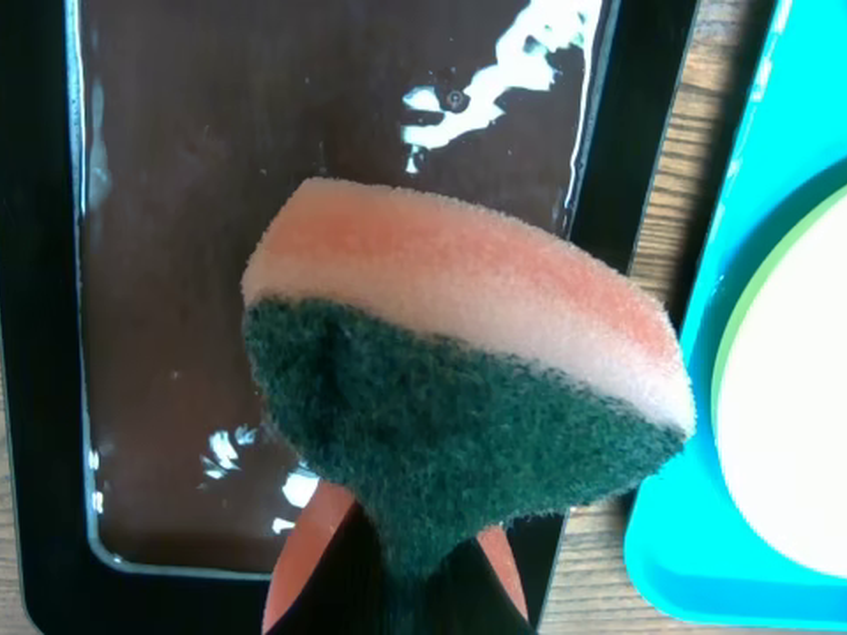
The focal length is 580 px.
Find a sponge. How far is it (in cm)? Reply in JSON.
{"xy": [468, 371], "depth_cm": 5.9}
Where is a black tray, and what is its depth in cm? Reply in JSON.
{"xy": [85, 598], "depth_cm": 22.2}
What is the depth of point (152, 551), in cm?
23.8
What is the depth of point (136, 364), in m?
0.213
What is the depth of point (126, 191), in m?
0.193
